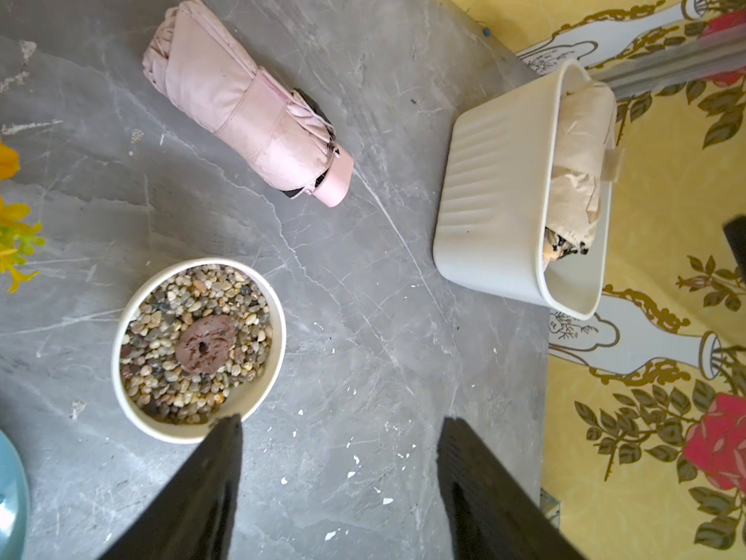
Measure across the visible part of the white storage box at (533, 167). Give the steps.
Physical size ≈ 21.7 cm
Opposite edges: (512, 298), (549, 74)
Size in pixels = √((549 - 512)² + (298 - 74)²) = 227 px
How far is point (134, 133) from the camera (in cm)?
24.2
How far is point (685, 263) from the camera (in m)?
0.543
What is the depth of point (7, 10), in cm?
20.2
